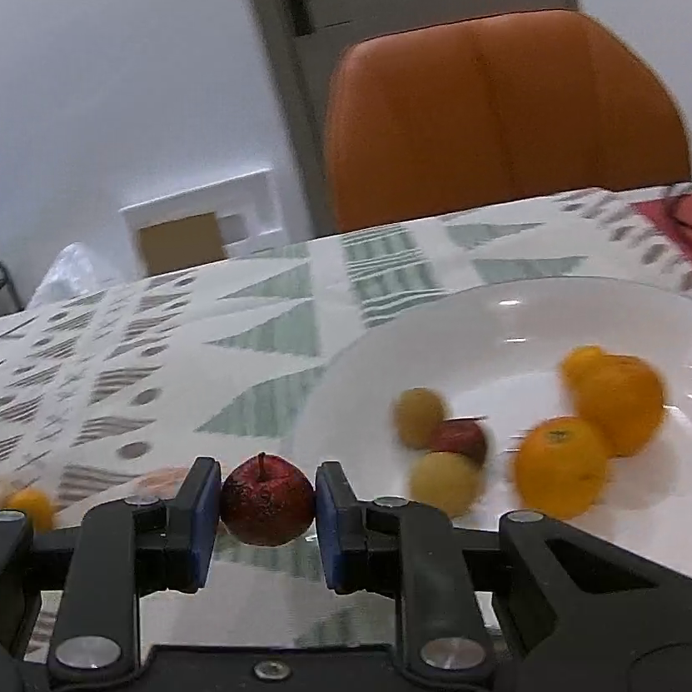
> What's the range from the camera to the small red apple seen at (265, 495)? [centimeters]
The camera is 12.2cm from the small red apple seen at (265, 495).
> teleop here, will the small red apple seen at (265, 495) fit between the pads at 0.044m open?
Yes
